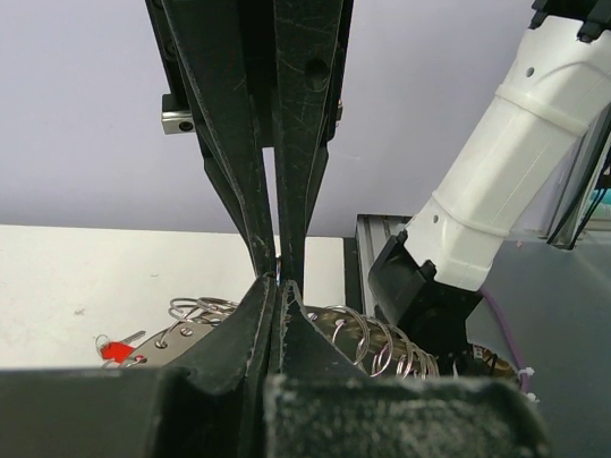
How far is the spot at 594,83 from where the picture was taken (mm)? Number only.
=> 278
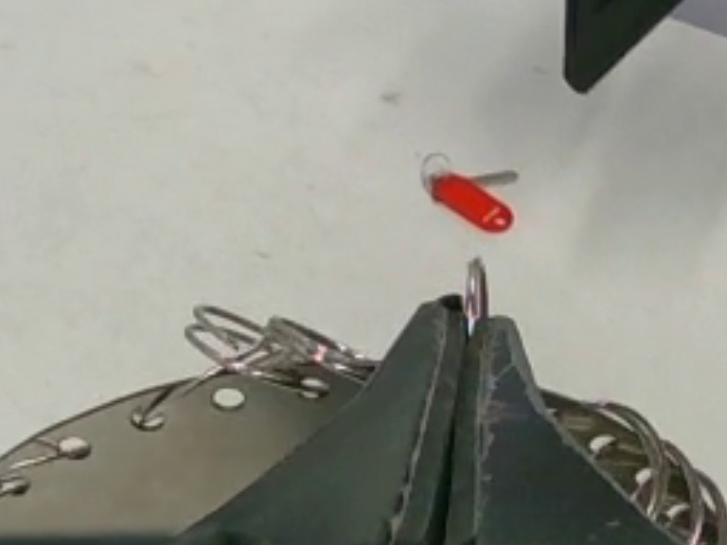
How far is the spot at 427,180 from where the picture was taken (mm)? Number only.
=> 595
